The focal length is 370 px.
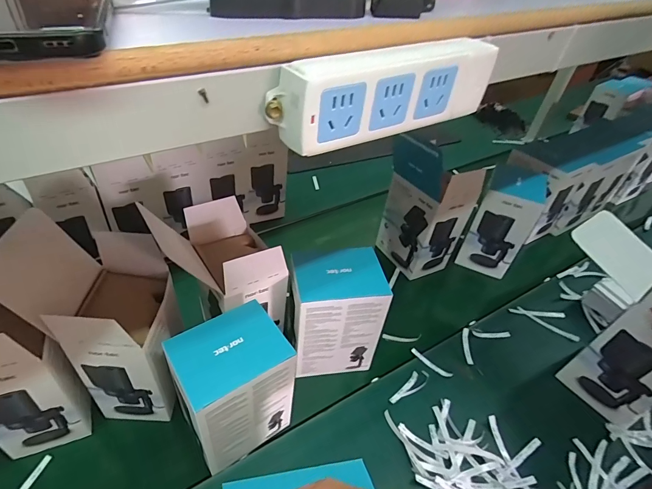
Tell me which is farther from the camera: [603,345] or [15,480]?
[603,345]

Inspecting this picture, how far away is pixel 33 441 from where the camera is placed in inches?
20.81

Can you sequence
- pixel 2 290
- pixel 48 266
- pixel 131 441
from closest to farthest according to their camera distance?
pixel 2 290 < pixel 48 266 < pixel 131 441

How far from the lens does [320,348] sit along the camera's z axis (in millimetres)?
663

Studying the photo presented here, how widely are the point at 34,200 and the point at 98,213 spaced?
0.391 feet

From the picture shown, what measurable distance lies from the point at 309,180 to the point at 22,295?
0.936 m

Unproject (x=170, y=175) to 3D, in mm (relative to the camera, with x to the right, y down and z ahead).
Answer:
(-354, -157, 790)

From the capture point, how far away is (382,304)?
0.605 meters

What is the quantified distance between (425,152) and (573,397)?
55.2 cm

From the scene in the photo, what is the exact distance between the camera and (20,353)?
41.3cm

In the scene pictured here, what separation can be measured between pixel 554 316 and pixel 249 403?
29.95 inches

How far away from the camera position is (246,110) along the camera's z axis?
228mm

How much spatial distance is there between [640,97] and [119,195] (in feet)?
5.894

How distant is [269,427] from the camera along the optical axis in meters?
0.589

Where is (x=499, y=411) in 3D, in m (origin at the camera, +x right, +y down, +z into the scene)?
(0.317, 0.311, 0.724)

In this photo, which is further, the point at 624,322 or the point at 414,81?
the point at 624,322

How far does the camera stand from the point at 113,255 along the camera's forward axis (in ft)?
1.840

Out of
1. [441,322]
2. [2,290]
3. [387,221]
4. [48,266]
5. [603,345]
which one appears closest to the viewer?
[2,290]

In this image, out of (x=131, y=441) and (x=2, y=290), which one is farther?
(x=131, y=441)

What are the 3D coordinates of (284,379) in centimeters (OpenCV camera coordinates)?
(-6.2, 19.1, 51.6)

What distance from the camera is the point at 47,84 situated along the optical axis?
157 millimetres

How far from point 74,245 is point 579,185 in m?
1.178

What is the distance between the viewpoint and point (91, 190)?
0.705m
